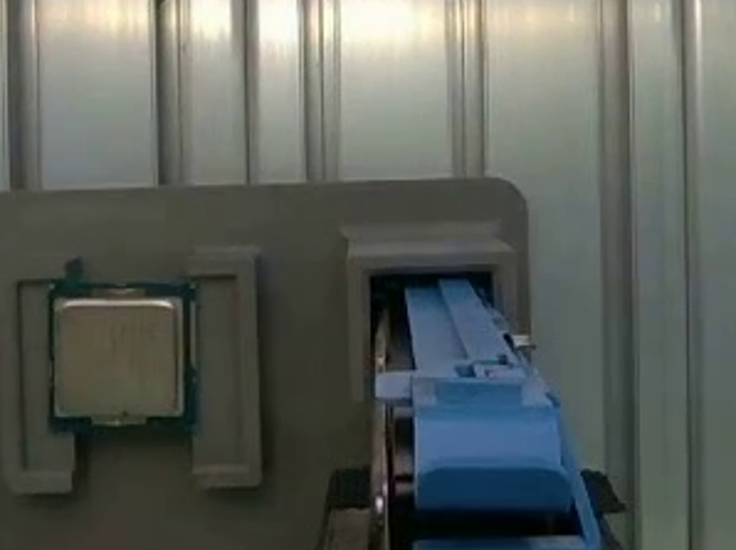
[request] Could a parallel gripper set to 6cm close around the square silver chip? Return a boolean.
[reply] True
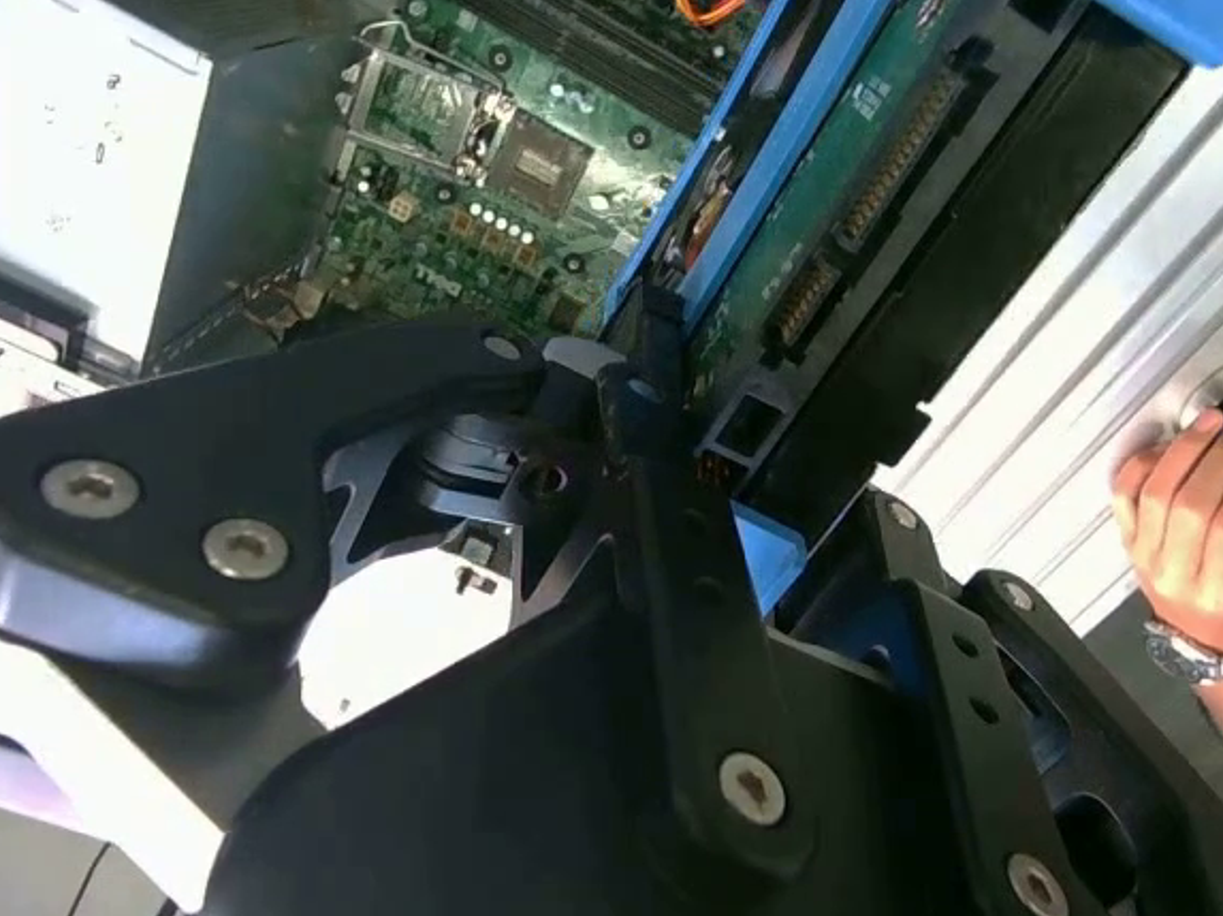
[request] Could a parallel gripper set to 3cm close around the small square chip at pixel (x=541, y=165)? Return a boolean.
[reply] False
